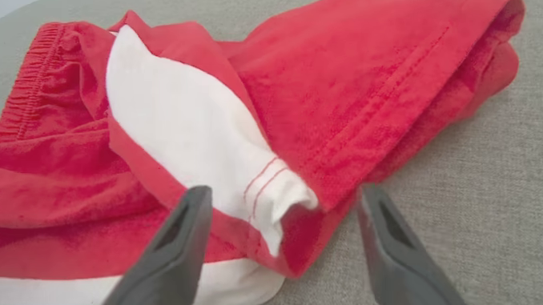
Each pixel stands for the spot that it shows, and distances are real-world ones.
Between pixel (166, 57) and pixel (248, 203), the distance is 107 mm.
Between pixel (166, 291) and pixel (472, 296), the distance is 105 mm.
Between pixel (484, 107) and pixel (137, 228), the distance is 172 mm.
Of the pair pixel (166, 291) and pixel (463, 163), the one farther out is pixel (463, 163).
